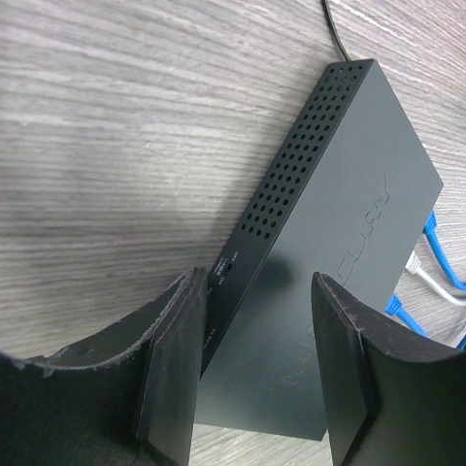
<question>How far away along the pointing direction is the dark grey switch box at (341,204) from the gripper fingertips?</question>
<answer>approx. 2.8 cm</answer>
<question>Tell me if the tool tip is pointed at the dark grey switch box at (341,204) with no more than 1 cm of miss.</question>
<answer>no</answer>
